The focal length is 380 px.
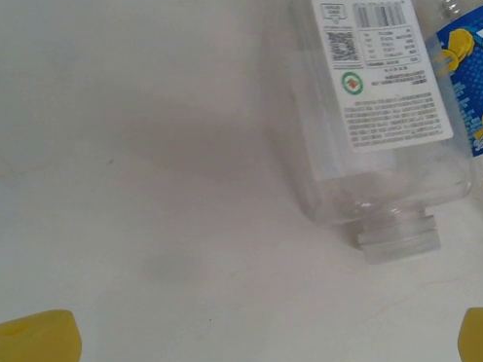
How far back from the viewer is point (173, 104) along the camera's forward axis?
221mm

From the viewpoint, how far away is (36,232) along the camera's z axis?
19.3 cm

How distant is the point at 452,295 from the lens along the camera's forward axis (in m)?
0.225

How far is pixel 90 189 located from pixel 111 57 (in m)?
0.076

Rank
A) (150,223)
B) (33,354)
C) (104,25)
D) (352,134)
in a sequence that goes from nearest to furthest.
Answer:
1. (33,354)
2. (352,134)
3. (150,223)
4. (104,25)

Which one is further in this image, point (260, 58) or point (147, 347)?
point (260, 58)

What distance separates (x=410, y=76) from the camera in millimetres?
197

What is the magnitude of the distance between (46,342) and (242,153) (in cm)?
15.3

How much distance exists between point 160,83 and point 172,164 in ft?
0.158

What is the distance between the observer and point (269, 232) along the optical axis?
0.701 feet

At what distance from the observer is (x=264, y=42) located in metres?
0.241

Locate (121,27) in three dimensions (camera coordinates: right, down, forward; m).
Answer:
(-0.069, -0.089, 0.226)

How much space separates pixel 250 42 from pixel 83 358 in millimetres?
197

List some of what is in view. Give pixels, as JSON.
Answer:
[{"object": "clear bottle", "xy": [369, 120]}]

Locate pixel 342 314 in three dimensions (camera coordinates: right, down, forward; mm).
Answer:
(57, 75, 211)

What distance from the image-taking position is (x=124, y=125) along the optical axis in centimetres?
21.3

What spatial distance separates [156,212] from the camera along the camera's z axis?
205 millimetres

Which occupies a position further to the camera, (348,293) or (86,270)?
(348,293)
